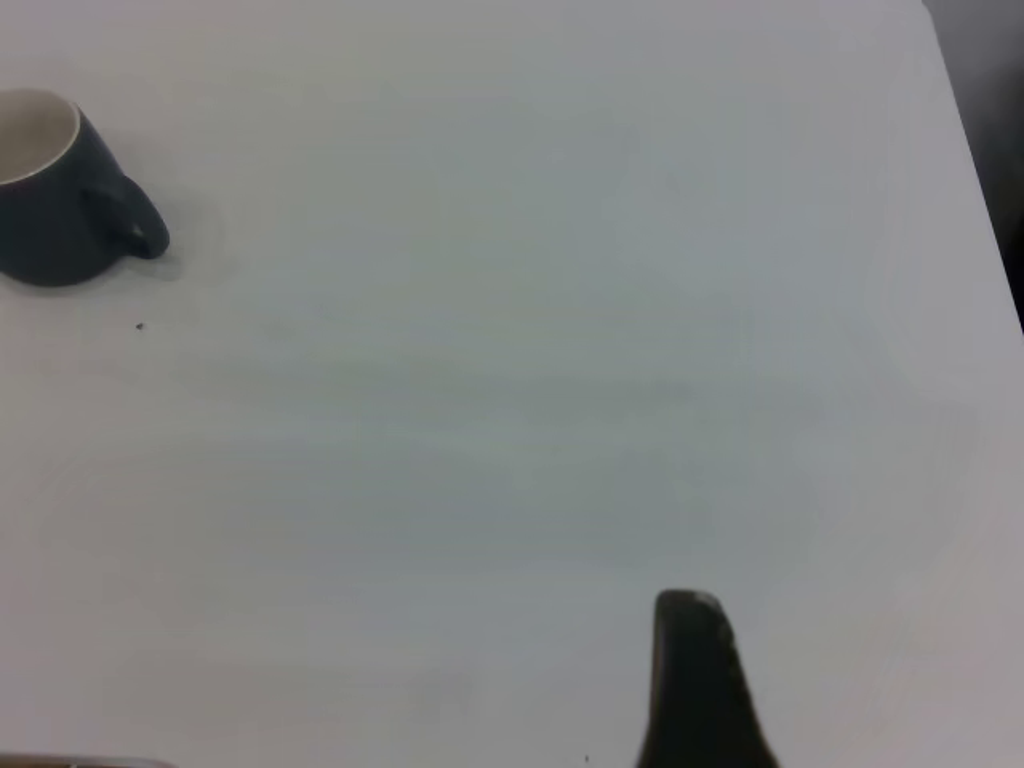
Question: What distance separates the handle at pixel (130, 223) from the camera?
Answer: 56 centimetres

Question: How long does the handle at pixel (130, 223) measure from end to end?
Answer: 5 centimetres

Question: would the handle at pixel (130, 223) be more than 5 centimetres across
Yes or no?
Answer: No

